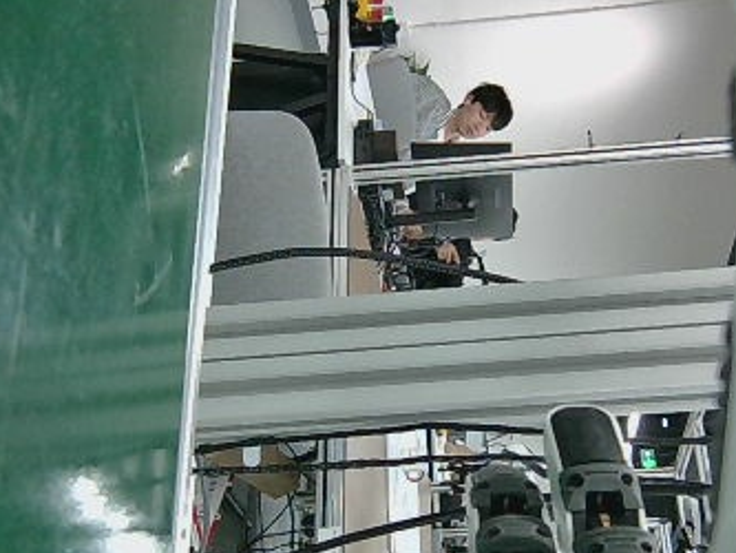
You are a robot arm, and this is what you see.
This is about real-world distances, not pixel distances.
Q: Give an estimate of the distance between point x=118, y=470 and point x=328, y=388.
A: About 21.4 centimetres
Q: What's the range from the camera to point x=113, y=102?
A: About 28.0 centimetres
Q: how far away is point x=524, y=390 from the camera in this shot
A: About 45.6 centimetres
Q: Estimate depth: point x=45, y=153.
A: About 23.3 centimetres
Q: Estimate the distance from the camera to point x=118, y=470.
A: About 25.8 centimetres
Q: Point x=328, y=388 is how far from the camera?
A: About 46.8 centimetres
